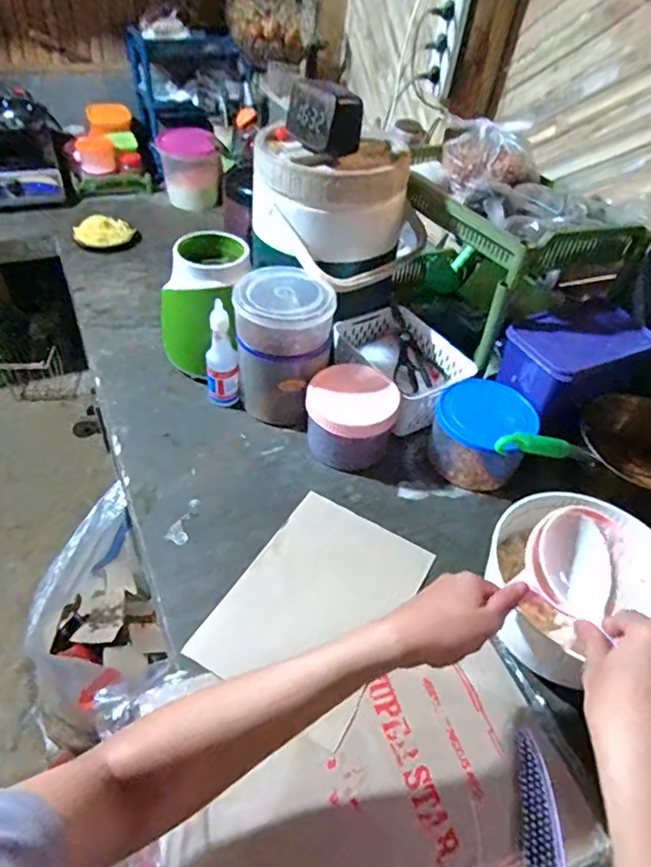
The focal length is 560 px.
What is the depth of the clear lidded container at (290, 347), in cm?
81.0
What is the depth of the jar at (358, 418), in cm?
79.5
